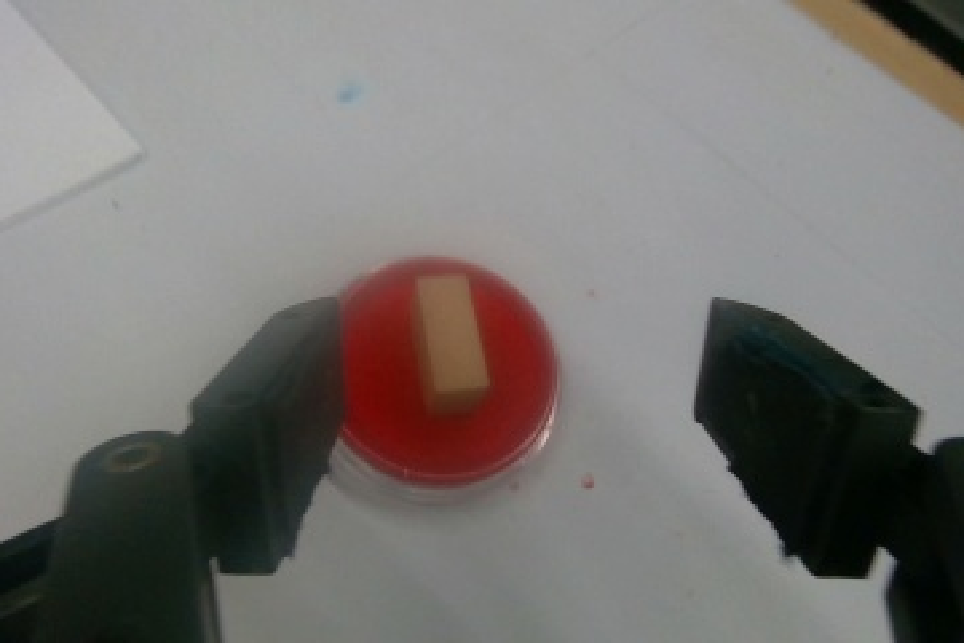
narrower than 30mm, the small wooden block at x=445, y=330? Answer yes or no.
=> yes
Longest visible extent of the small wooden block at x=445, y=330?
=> It comes to about 39mm.
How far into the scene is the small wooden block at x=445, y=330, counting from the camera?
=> About 163mm from the camera.
